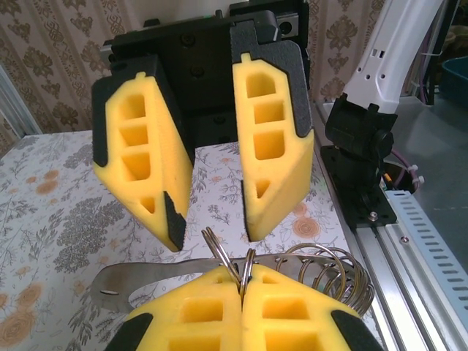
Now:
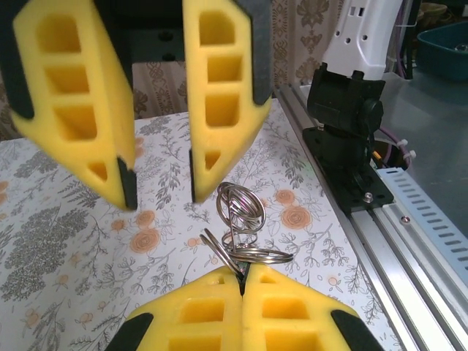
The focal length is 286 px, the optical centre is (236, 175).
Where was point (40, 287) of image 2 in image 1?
[85, 263]
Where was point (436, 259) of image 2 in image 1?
[427, 278]
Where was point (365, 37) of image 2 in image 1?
[383, 76]
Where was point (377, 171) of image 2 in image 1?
[385, 192]
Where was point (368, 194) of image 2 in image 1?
[373, 213]
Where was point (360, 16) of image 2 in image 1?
[380, 58]
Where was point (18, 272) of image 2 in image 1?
[67, 249]
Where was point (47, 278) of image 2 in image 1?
[91, 257]
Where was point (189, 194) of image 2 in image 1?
[213, 197]
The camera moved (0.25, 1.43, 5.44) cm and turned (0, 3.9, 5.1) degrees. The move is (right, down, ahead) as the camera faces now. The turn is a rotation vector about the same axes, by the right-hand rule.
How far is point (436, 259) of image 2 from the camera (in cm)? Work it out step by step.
Same point in image 1: (427, 278)
Lens distortion: small
Corrected for the turn = (427, 278) rotated by (0, -3.9, -5.1) degrees = (408, 258)
Shift in x = 408 - 436 = -28 px
Pixels from centre = 408 - 236 = 172 px
Depth = (focal length × move right - pixels from centre × move ahead) / shift = (286 × 0.25 - 172 × 5.44) / (-28) = (71.5 - 935.68) / (-28) = -864.18 / (-28) = 30.9 cm
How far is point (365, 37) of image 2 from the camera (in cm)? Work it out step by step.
Same point in image 1: (383, 76)
Lens distortion: small
Corrected for the turn = (383, 76) rotated by (0, -3.9, -5.1) degrees = (350, 68)
Shift in y = 68 - 37 = 31 px
Pixels from centre = 68 - 175 = -107 px
Depth = (focal length × move down - pixels from centre × move ahead) / shift = (286 × 1.43 - (-107) × 5.44) / 31 = (408.98 - (-582.08)) / 31 = 991.06 / 31 = 32.0 cm
